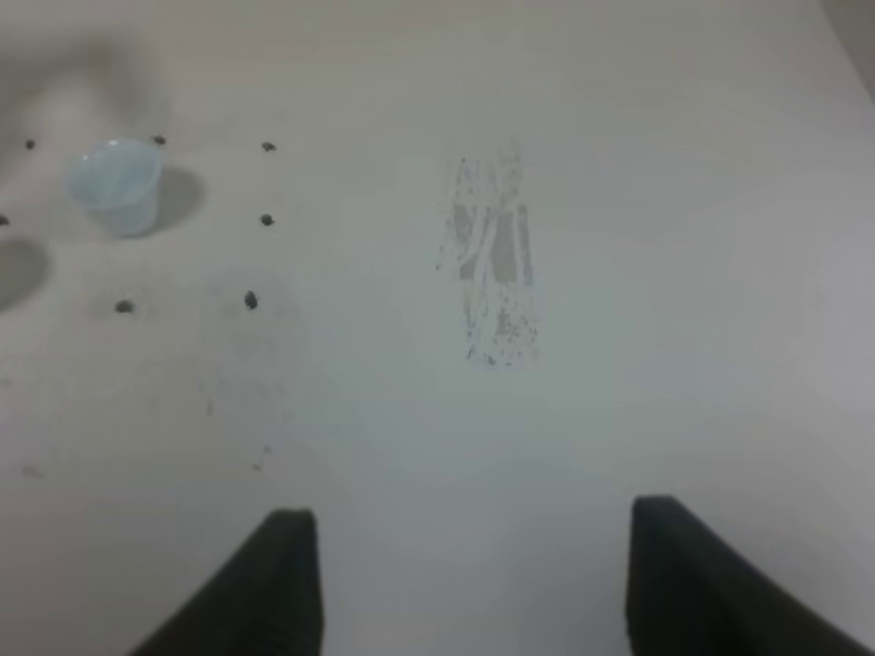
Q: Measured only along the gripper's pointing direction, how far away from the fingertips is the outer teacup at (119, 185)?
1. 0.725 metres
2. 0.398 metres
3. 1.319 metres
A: 2
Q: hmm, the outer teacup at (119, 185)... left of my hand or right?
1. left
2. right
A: 1
